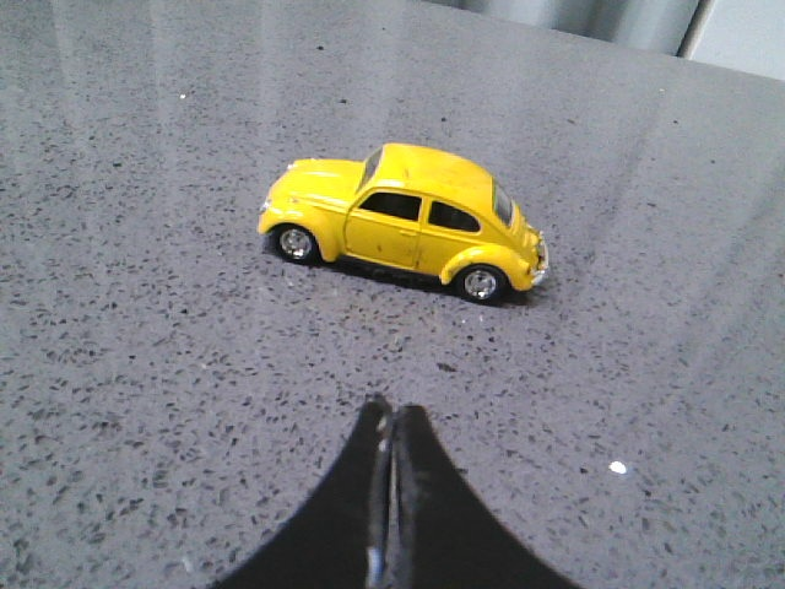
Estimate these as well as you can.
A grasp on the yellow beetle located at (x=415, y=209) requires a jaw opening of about 4.5 centimeters.
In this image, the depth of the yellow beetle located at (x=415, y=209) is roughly 20.4 centimeters.
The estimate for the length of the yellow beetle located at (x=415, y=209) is 10.4 centimeters.
